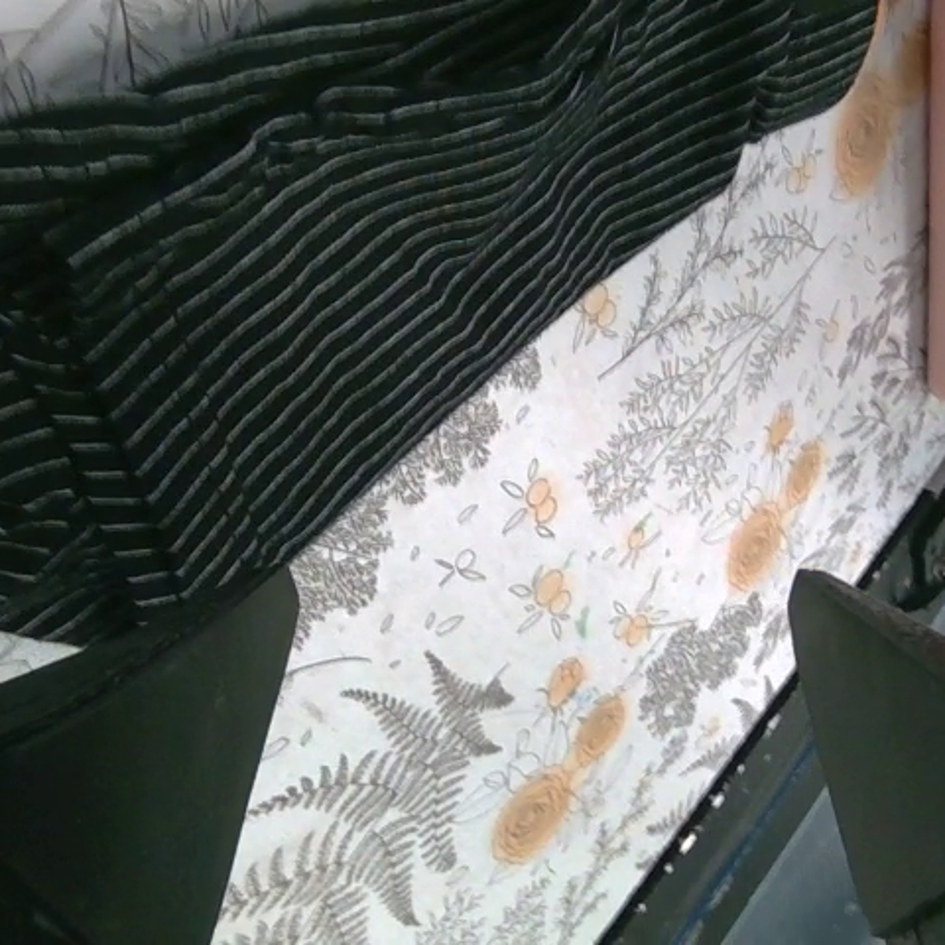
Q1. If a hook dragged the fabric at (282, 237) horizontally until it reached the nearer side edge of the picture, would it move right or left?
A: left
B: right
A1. A

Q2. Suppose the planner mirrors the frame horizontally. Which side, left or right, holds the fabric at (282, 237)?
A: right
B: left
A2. A

